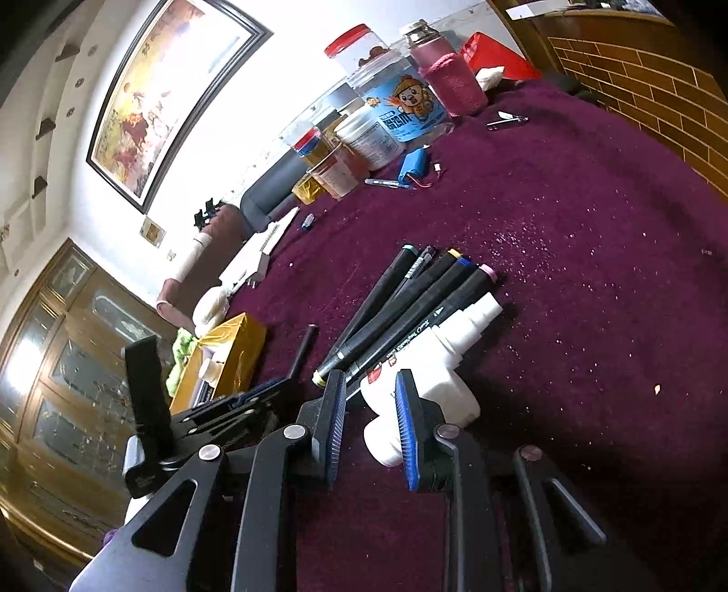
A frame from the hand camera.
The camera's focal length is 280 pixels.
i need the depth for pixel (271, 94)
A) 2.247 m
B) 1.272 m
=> B
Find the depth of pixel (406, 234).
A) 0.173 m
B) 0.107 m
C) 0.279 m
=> C
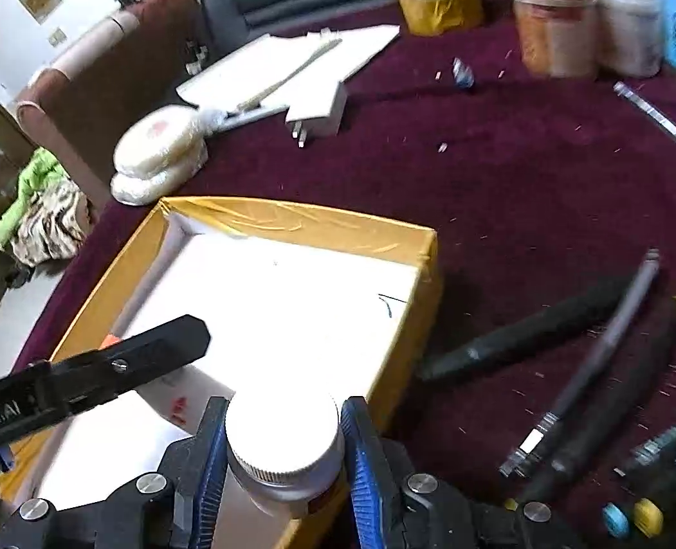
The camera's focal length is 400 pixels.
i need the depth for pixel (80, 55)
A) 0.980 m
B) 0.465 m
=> A
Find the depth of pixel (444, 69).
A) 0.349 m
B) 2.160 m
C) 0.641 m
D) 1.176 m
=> A
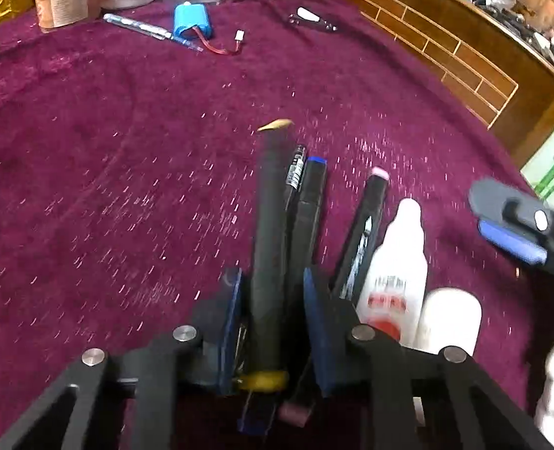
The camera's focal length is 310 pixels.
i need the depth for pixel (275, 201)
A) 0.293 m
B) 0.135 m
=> B
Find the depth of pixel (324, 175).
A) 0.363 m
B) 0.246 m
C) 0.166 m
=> C
